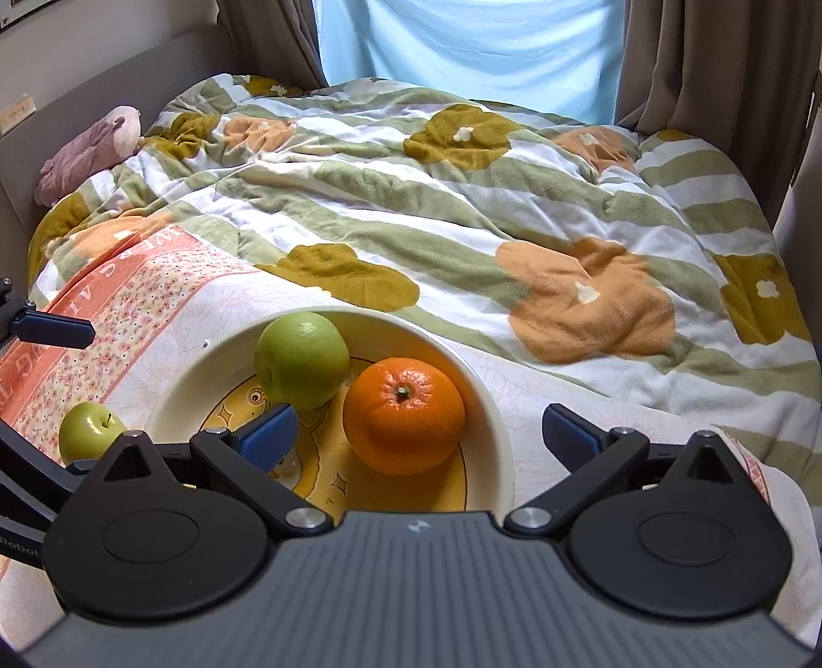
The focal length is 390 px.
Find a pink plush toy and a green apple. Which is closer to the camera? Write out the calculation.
Pink plush toy: pixel (112, 140), depth ≈ 74.0 cm
Green apple: pixel (301, 358), depth ≈ 18.5 cm
Comparison: 18.5 < 74.0
Closer: green apple
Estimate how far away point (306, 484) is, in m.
0.184
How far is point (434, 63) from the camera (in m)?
1.177
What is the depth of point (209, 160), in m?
0.884
